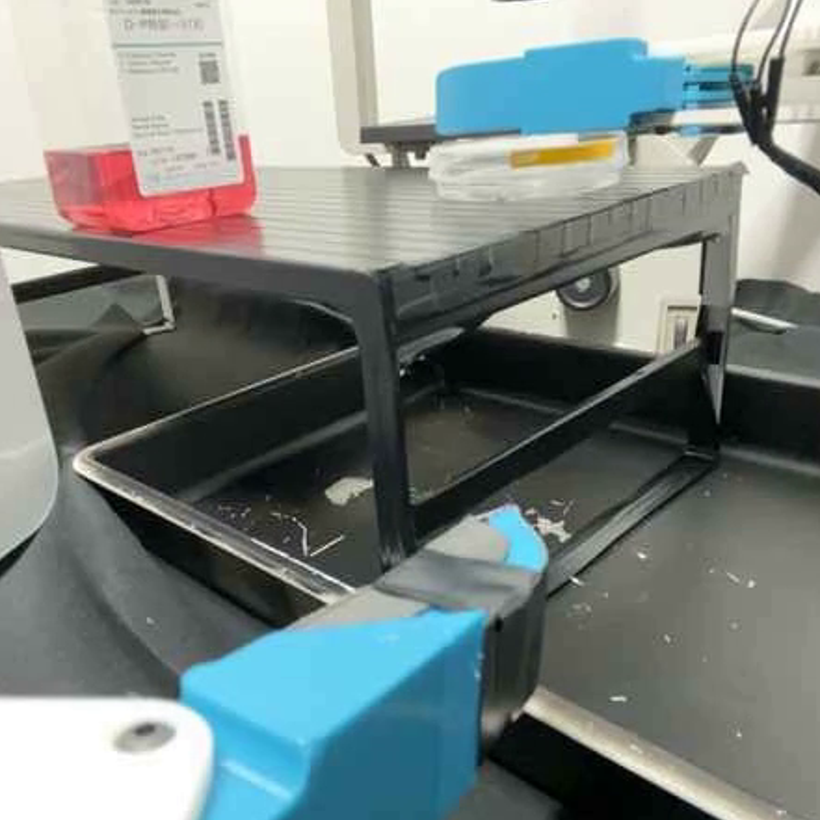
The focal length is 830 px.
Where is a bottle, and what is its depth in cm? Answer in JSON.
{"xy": [132, 80], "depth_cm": 35.8}
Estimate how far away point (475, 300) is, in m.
0.282
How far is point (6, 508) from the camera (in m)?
0.431
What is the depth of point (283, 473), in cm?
51.3
